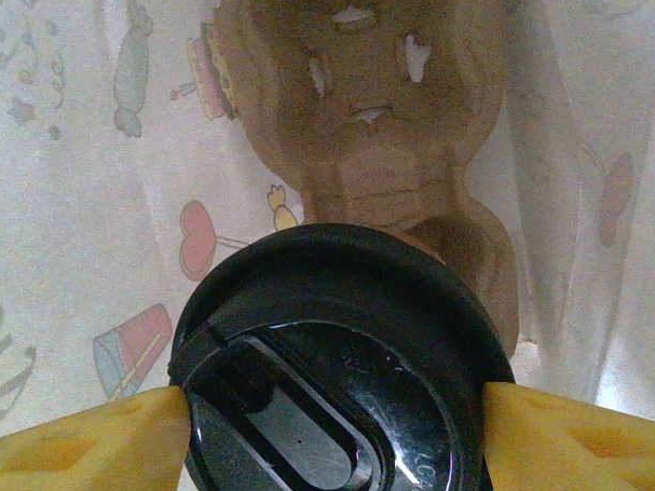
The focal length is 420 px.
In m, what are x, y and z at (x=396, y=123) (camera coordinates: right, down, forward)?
(0.022, -0.039, 0.135)

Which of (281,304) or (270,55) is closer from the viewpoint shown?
(281,304)

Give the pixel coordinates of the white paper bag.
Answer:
(78, 148)

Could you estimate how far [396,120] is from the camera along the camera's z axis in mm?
136

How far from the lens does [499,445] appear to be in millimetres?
85

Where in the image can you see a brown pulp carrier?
(369, 126)

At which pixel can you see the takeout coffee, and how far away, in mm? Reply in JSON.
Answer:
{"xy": [337, 353], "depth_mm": 86}

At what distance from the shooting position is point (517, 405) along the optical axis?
7.9 centimetres

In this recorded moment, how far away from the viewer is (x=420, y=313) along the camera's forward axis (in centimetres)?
8.9

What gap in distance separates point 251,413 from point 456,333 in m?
0.049

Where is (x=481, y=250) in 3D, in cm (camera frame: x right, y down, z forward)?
(5.0, 0.2, 13.6)

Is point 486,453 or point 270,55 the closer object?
point 486,453

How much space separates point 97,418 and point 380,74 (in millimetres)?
122

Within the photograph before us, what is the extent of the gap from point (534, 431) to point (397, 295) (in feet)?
0.114

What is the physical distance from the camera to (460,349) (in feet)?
0.295

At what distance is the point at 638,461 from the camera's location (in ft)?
0.199

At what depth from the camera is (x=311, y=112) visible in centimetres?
14.1

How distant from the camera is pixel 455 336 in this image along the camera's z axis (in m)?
0.091

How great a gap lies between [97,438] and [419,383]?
0.191ft
